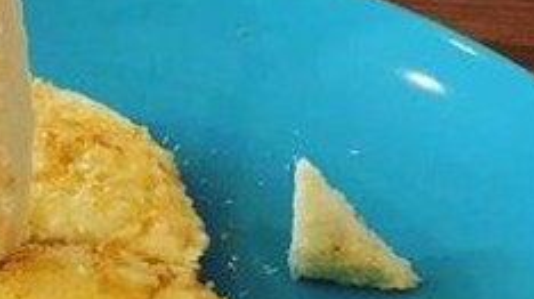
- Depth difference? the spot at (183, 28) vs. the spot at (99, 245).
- 0.075 meters
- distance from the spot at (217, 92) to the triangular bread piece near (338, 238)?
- 0.065 meters
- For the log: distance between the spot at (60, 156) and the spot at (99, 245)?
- 0.025 meters
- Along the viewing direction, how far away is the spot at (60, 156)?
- 0.484 meters
